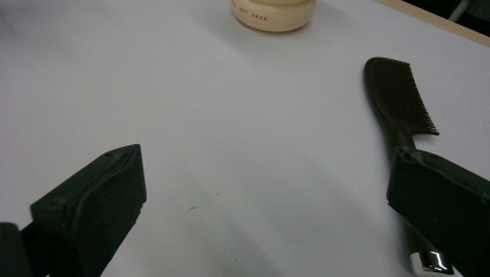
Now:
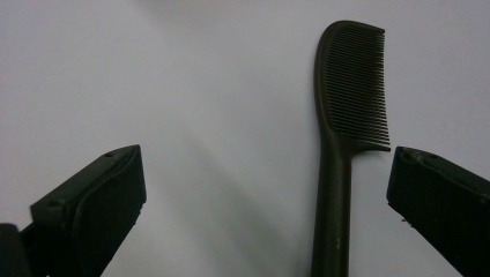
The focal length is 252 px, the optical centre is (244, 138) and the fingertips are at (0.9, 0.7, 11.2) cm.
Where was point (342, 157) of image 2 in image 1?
[405, 133]
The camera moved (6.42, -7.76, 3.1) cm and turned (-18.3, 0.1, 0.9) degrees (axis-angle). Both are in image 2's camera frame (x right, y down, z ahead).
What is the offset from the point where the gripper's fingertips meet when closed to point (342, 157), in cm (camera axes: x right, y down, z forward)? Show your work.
Same point in image 1: (405, 133)
Lens distortion: small
With the camera's turn undone = (405, 133) rotated by (18.3, -0.1, -0.9) degrees = (414, 46)
Disparity in y = 46 - 157 = -111 px
Pixels from centre = 46 - 138 = -92 px
Depth = (focal length * move down - pixels from centre * move ahead) / disparity = (252 * (-7.76) - (-92) * 3.1) / (-111) = (-1955.52 - (-285.2)) / (-111) = -1670.32 / (-111) = 15.0 cm
Right of the camera = (x - centre x) * depth / focal length = (342 - 244) * 15.0 / 252 = 5.8 cm
Down from the camera = (y - centre y) * depth / focal length = (157 - 138) * 15.0 / 252 = 1.1 cm
From the fingertips = (right, down, depth) - fingertips = (5.8, 1.1, 15.0) - (0.9, 0.7, 11.2) = (4.9, 0.4, 3.8) cm
If I closed now, would that point be between the fingertips? no
